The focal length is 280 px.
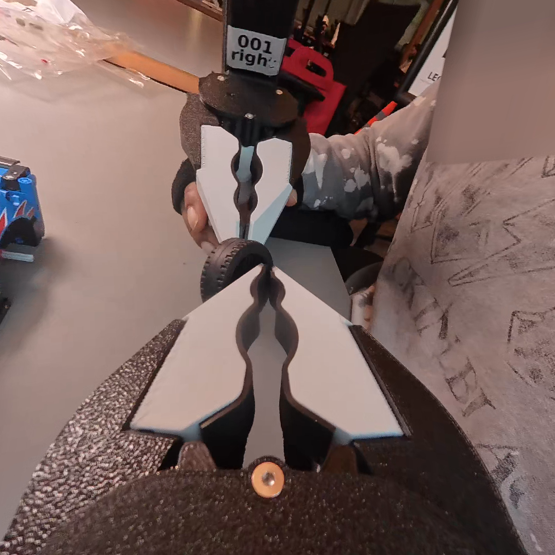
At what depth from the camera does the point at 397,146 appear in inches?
14.48

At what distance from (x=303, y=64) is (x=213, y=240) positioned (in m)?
1.102

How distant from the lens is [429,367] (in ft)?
0.676

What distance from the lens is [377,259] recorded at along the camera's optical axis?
1.801 feet

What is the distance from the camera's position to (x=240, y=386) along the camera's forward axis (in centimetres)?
7.1

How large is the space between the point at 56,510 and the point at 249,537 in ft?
0.116

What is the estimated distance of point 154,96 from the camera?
0.516m

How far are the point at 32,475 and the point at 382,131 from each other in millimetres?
458

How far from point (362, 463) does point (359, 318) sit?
0.237 metres

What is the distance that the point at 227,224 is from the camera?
0.163m

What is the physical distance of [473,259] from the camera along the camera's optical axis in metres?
0.202

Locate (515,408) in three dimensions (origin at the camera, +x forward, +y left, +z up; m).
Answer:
(0.155, -0.130, -0.073)

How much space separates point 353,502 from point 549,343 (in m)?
0.166

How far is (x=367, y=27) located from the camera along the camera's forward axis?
120.6cm

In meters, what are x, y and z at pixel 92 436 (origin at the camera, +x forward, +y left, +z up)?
(0.058, 0.041, -0.035)

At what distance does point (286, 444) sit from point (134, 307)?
0.145 m

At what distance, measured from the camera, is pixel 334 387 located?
7.2 centimetres

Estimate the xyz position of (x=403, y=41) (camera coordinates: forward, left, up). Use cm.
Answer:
(472.6, -191.9, 359.1)
